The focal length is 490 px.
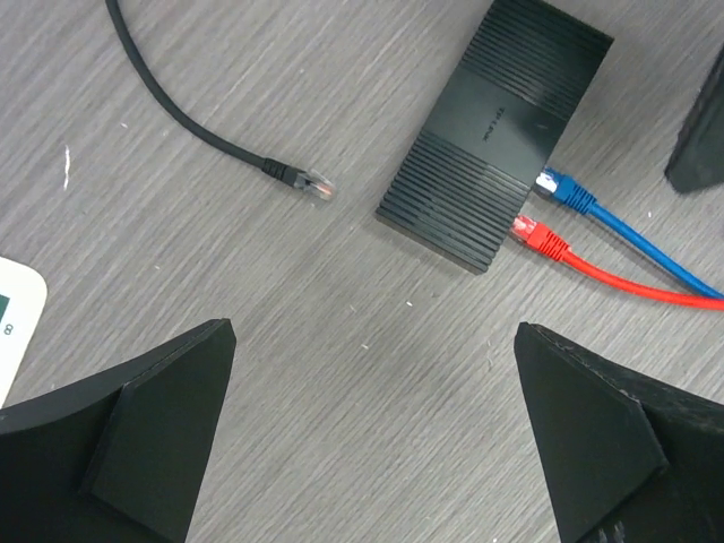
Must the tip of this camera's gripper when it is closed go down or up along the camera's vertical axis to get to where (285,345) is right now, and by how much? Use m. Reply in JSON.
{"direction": "down", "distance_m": 0.023}

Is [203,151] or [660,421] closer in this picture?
[660,421]

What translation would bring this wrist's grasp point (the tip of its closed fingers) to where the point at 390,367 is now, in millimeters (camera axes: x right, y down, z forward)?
(13, 35, 126)

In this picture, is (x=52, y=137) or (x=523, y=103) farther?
(x=52, y=137)

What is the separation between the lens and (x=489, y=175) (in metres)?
0.25

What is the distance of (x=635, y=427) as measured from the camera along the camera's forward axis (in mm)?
79

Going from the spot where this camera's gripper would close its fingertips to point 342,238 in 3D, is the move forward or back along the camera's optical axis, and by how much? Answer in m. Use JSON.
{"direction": "forward", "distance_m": 0.130}

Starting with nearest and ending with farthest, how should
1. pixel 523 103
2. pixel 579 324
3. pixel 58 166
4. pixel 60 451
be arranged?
1. pixel 60 451
2. pixel 523 103
3. pixel 579 324
4. pixel 58 166

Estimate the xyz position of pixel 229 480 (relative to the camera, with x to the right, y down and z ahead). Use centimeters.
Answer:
(-7.5, 11.9, 28.0)

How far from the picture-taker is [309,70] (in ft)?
0.93

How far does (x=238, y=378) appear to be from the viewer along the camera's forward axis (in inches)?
11.07

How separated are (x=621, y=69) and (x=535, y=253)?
0.12 metres

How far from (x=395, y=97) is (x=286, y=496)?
0.23 metres

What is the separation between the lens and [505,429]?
0.27 meters

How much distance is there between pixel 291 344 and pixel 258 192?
0.291 feet

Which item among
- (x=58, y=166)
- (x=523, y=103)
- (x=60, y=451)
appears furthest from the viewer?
(x=58, y=166)

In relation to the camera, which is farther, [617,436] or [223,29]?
[223,29]

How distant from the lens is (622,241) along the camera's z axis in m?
0.27

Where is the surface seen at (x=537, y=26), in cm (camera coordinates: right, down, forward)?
(9.1, -12.7, 24.8)

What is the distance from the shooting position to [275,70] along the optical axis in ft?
0.93

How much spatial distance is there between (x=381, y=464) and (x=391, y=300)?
0.09 m

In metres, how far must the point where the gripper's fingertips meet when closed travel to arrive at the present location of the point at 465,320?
0.14

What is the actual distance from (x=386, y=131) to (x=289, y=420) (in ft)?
0.57

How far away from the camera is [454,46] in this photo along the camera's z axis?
27.7 centimetres

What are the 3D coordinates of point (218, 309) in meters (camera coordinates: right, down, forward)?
(-0.081, 0.022, 0.283)

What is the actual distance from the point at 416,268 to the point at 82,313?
0.20 meters

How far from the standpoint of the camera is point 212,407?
0.13 metres
